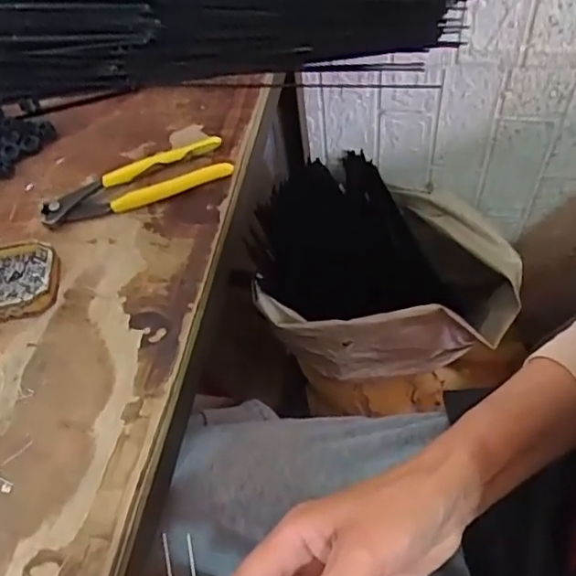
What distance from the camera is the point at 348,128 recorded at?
0.801 metres

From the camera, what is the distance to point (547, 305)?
1011 millimetres

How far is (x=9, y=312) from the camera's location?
44.4cm

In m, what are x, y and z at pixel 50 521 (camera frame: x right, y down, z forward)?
(-0.148, 0.145, 0.366)

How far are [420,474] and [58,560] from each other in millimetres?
220

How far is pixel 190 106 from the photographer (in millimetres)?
558

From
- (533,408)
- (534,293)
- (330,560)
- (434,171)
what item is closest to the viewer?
(330,560)

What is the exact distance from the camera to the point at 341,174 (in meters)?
0.862

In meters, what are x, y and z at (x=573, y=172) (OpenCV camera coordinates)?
(0.395, -0.160, 0.812)

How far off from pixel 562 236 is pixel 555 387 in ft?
2.019

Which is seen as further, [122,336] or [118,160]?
[118,160]

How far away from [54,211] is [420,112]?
0.483 m

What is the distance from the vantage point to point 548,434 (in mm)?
360

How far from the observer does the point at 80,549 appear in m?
0.352

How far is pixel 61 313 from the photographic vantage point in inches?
17.76

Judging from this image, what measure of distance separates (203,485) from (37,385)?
140 mm

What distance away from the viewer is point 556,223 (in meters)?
0.889

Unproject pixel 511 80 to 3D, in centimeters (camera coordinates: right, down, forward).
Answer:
(27.2, -25.2, 71.5)

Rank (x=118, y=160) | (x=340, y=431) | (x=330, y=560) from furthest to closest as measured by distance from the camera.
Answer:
(x=118, y=160) → (x=340, y=431) → (x=330, y=560)

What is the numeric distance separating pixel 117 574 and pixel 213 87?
0.428m

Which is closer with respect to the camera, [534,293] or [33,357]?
[33,357]

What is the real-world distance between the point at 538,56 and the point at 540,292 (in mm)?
441

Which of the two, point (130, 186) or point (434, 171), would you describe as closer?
point (130, 186)
